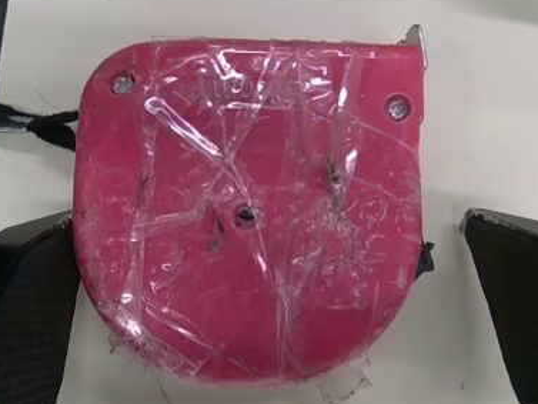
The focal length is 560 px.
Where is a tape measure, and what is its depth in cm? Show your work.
Location: (250, 202)
Edge pixels: (73, 220), (420, 213)
Size in pixels = √((420 − 73)² + (220 − 213)²) = 347 px
Real size ≈ 5.4 cm
Depth = focal length × real size ÷ size in pixels = 560 × 5.4 ÷ 347 = 8.7 cm
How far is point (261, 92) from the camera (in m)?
0.09
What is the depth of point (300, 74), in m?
0.09
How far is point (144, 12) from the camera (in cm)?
10.6
